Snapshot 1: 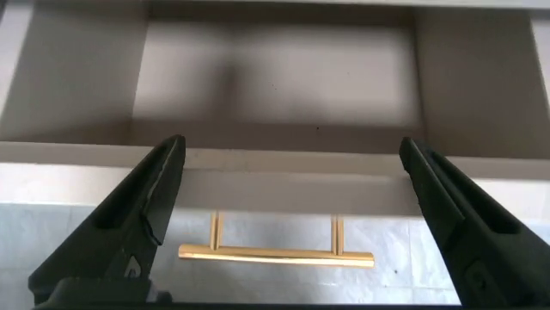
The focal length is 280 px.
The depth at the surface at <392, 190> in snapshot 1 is thirteen centimetres.
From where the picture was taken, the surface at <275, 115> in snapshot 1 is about thirty-one centimetres away.
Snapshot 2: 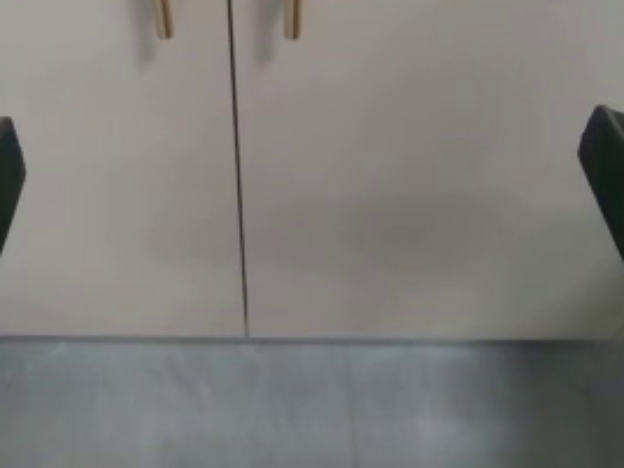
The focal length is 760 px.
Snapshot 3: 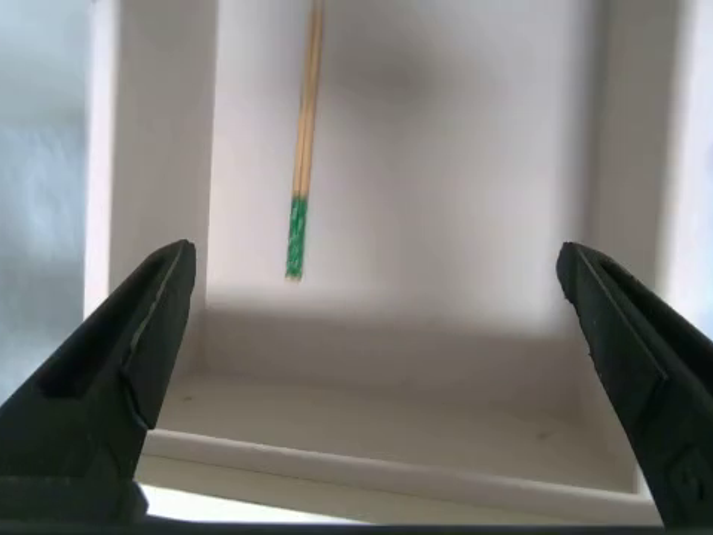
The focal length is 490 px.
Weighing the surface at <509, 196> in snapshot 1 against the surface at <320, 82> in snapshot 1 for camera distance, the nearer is the surface at <509, 196> in snapshot 1.
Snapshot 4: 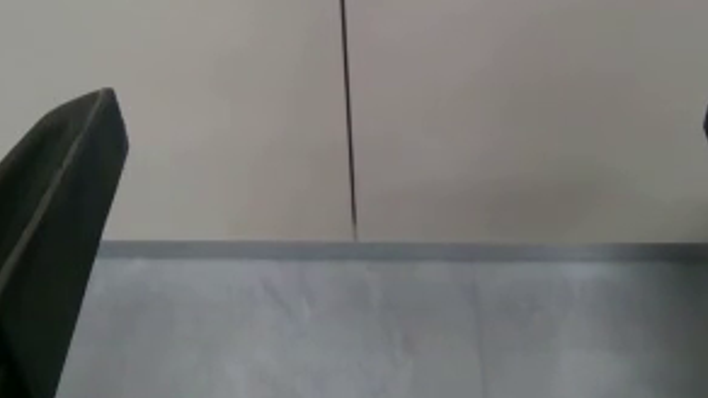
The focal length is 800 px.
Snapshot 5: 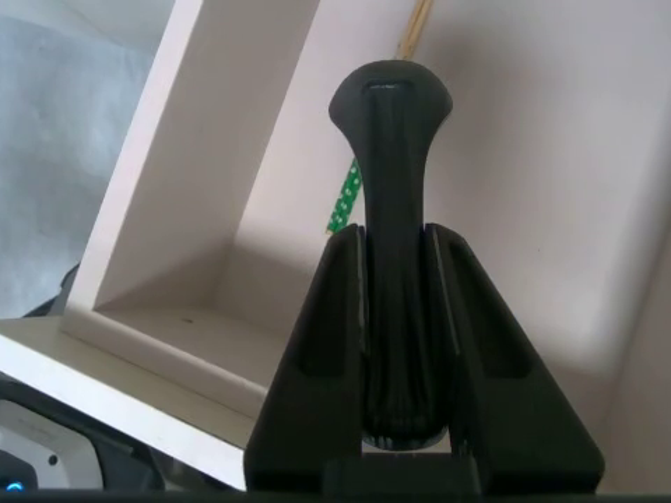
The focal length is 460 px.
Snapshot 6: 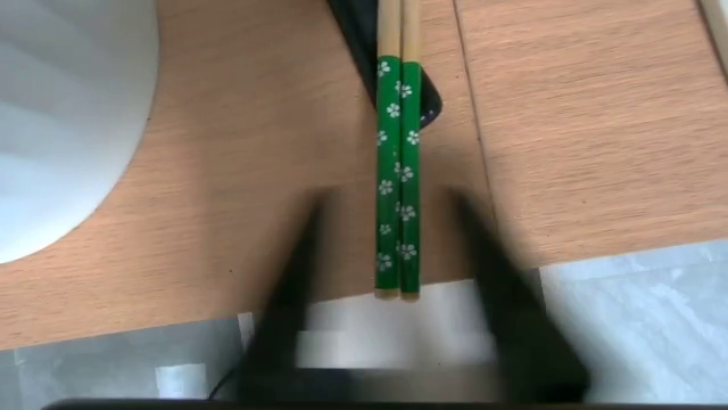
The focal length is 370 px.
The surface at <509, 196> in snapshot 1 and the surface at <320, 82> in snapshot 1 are twenty-two centimetres apart.
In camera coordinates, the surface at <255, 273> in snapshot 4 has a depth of seventy-nine centimetres.
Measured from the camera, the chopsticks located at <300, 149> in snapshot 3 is forty-three centimetres away.
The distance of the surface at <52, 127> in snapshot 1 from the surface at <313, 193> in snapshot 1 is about twenty centimetres.
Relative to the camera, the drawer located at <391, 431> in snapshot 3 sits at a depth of thirty-four centimetres.
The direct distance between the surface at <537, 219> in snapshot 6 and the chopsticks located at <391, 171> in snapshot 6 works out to seven centimetres.
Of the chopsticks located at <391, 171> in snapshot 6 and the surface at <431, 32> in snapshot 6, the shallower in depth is the chopsticks located at <391, 171> in snapshot 6.
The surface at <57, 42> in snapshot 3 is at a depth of thirty-five centimetres.
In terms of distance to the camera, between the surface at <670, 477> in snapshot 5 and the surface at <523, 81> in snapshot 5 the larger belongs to the surface at <523, 81> in snapshot 5.
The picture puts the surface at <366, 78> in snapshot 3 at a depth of forty-two centimetres.
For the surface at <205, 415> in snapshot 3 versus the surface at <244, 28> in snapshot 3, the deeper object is the surface at <244, 28> in snapshot 3.
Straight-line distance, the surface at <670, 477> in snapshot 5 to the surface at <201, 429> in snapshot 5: twenty-three centimetres.
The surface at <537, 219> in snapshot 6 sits fifteen centimetres from the camera.
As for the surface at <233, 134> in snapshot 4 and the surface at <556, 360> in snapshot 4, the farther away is the surface at <556, 360> in snapshot 4.
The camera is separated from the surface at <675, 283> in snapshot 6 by eighty centimetres.
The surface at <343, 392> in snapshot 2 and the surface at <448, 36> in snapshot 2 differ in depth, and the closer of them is the surface at <448, 36> in snapshot 2.
